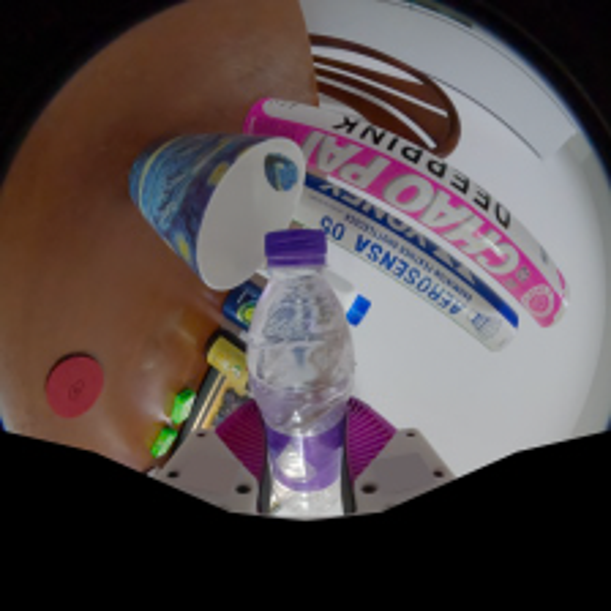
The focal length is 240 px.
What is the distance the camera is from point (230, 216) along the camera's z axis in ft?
0.44

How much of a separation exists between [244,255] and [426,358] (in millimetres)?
506

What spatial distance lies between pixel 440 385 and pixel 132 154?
0.67 m

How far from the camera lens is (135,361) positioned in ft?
0.75

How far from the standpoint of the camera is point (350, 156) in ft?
0.55

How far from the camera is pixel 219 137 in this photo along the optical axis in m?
0.10

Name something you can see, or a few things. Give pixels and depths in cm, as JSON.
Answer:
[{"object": "white-and-pink labelled tumbler", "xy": [421, 208], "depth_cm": 16.8}, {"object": "white cap", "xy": [244, 216], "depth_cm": 14.4}]

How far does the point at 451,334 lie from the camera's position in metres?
0.49

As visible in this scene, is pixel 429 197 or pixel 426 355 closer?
pixel 429 197

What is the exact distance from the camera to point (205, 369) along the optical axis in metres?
0.46

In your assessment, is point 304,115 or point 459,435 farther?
point 459,435

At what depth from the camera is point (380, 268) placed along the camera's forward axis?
264 mm

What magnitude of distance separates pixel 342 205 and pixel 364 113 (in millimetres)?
375

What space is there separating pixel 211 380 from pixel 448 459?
691 millimetres

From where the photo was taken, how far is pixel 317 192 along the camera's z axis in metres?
0.25

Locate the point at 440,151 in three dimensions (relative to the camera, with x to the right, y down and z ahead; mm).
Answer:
(310, -355, 398)

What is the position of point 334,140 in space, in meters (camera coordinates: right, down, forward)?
(0.023, -0.136, 0.163)

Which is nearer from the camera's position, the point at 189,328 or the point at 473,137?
the point at 189,328
